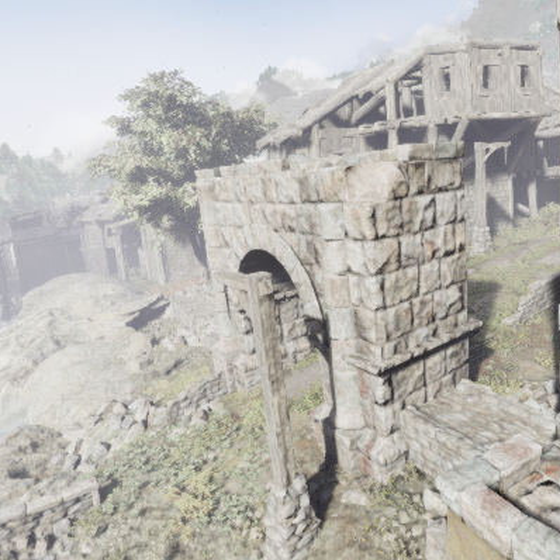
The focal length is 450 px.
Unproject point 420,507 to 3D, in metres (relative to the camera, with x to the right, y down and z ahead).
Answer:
(2.40, 3.84, 7.48)

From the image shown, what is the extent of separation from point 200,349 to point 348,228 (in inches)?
454

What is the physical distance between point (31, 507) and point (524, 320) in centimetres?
1280

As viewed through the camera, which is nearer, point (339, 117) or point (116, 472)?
point (116, 472)

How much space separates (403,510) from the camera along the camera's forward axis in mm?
7542

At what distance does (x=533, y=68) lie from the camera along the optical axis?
18.6 meters

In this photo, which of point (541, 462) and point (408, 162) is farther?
point (408, 162)

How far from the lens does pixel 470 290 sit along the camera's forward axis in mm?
14442

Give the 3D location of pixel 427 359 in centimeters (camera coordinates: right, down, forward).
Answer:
(292, 155, 859)

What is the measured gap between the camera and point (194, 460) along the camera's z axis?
11.2m

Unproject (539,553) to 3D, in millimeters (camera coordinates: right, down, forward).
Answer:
(1845, 1936, 3023)

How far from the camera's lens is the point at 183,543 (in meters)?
9.24

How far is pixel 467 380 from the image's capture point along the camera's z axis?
362 inches

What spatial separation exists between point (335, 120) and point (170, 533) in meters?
22.1

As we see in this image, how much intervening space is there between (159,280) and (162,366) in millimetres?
21008

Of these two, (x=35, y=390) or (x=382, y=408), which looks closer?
(x=382, y=408)

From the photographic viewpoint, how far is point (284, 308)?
13484 mm

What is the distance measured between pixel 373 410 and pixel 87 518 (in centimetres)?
720

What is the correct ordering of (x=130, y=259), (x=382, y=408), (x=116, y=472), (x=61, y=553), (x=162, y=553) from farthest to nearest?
(x=130, y=259) > (x=116, y=472) > (x=61, y=553) > (x=162, y=553) > (x=382, y=408)

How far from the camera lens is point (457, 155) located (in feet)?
26.9

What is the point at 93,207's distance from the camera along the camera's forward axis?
5018 centimetres

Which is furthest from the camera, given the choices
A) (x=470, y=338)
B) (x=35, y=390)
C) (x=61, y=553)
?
(x=35, y=390)

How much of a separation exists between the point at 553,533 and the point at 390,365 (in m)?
4.73
